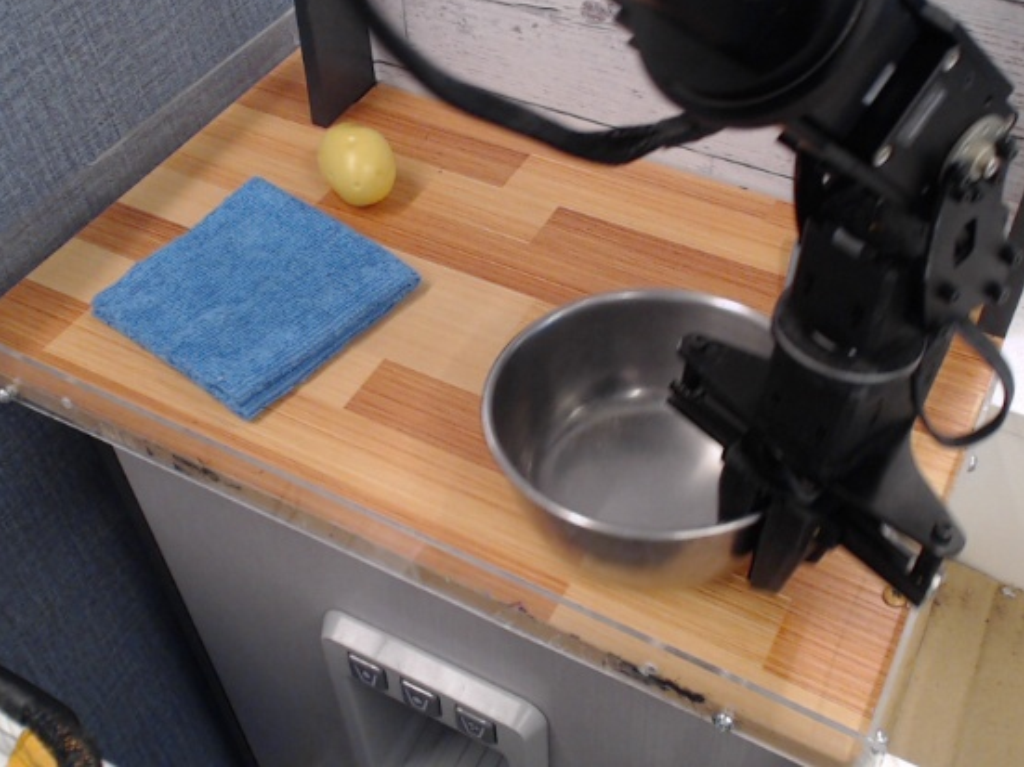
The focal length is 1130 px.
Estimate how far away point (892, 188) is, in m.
0.235
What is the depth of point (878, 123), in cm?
22.5
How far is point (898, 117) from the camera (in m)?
0.223
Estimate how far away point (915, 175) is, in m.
0.236
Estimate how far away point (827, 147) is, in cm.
22.1
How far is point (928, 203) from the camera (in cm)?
24.7
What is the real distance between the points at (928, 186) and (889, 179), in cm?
1.6
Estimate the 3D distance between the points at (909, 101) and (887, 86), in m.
0.006
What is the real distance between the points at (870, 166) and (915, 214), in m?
0.030
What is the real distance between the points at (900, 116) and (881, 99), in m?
0.006
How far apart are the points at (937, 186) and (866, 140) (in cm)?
2.8
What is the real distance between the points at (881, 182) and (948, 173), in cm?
2.2
